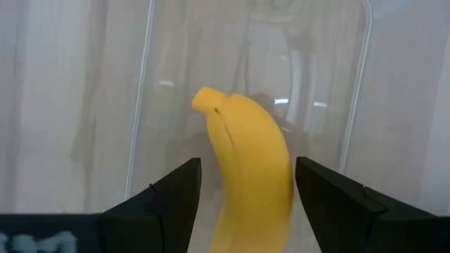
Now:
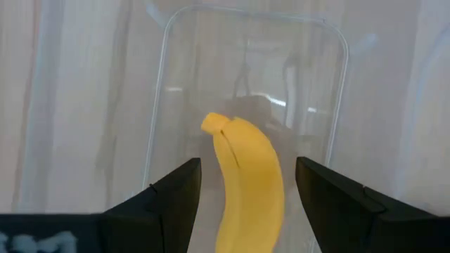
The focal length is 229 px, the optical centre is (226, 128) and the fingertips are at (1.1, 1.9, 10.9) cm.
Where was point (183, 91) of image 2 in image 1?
[172, 86]
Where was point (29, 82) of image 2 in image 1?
out of view
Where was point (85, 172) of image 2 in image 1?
[60, 165]
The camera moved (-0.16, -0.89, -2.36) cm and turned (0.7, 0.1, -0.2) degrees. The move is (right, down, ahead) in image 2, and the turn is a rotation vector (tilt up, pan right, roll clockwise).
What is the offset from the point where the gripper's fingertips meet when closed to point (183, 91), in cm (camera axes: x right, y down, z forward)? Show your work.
Match in image 1: (172, 86)
Lens distortion: small
Without the rotation = (172, 86) rotated by (-0.7, -0.1, 0.2) degrees = (172, 89)
Parallax in x = 172 − 183 = -11 px
Pixels from centre = 172 − 226 = -54 px
Depth = (focal length × move right − pixels from centre × move ahead) ÷ parallax = (229 × (-0.16) − (-54) × (-2.36)) ÷ (-11) = (-36.64 − 127.44) ÷ (-11) = -164.08 ÷ (-11) = 14.9 cm
Right of the camera = (x − centre x) × depth ÷ focal length = (183 − 226) × 14.9 ÷ 229 = -2.8 cm
Down from the camera = (y − centre y) × depth ÷ focal length = (91 − 128) × 14.9 ÷ 229 = -2.4 cm
Offset = (right, down, depth) − fingertips = (-2.8, -2.4, 14.9) − (1.1, 1.9, 10.9) = (-3.9, -4.3, 4.0) cm
If I closed now, would that point be between the fingertips? no
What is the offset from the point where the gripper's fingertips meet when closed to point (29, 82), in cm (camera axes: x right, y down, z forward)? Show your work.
Match in image 1: out of view, so can't triangulate
Depth ≈ 15.9 cm
Right of the camera = (x − centre x) × depth ÷ focal length = (29 − 226) × 15.9 ÷ 229 = -13.7 cm
Down from the camera = (y − centre y) × depth ÷ focal length = (82 − 128) × 15.9 ÷ 229 = -3.2 cm
Offset = (right, down, depth) − fingertips = (-13.7, -3.2, 15.9) − (1.1, 1.9, 10.9) = (-14.8, -5.1, 5.0) cm
If I closed now, would that point be between the fingertips? no
